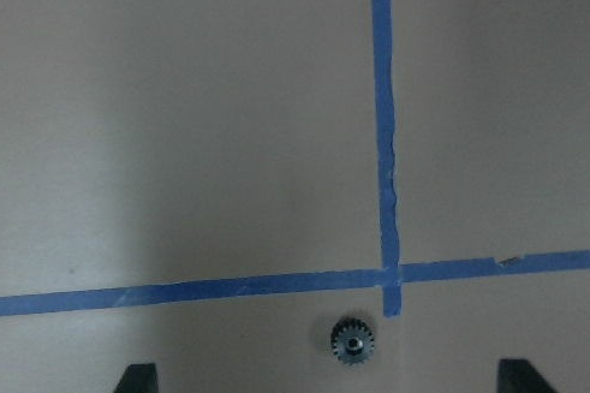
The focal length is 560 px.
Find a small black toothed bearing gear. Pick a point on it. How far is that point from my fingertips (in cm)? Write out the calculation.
Where the fingertips would meet: at (324, 372), depth ≈ 16.0 cm
Small black toothed bearing gear: at (351, 335), depth ≈ 28.4 cm
Forward = object depth − fingertip depth = 28.4 − 16.0 = 12.4 cm
Right of the fingertips ≈ 2.4 cm
Down from the fingertips ≈ 2.6 cm
Straight-line distance = √(forward² + right² + down²) = √(12.4² + 2.4² + 2.6²) = 12.9 cm
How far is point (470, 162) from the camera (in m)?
0.290
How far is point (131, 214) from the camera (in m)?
0.284
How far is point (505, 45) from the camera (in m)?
0.287
